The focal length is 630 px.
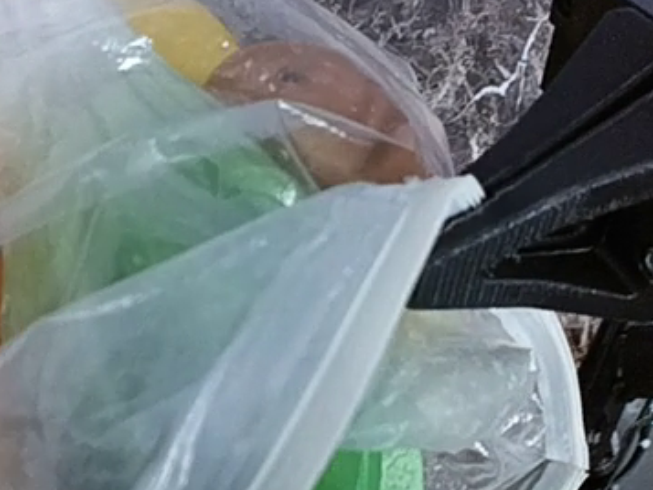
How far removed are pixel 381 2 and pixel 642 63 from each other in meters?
0.238

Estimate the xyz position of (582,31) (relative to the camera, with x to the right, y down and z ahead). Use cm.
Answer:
(6.7, -5.4, 14.7)

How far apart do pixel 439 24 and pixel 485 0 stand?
0.073m

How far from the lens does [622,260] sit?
139mm

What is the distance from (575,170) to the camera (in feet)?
0.361

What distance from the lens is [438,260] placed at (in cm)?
11.3

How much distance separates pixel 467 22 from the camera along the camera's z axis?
39.2 cm

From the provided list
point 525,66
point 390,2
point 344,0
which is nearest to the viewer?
point 344,0

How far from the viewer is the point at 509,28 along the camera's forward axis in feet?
1.428

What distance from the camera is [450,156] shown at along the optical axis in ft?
1.140

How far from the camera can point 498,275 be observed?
0.125 metres

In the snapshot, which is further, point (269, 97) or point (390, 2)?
point (390, 2)

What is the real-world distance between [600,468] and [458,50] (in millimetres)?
353

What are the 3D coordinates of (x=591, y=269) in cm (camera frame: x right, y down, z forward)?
(6.2, 0.6, 13.8)

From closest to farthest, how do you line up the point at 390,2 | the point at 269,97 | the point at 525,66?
the point at 269,97
the point at 390,2
the point at 525,66

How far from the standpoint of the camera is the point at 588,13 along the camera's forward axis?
0.471 feet

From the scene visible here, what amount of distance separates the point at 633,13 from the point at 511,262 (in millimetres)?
64

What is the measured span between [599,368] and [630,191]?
405 mm

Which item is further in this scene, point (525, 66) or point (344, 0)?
point (525, 66)

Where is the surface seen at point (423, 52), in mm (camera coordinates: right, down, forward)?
(58, -112, 353)

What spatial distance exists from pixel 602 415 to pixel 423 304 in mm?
425

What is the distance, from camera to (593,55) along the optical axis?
0.122 m

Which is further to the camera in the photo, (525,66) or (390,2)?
(525,66)
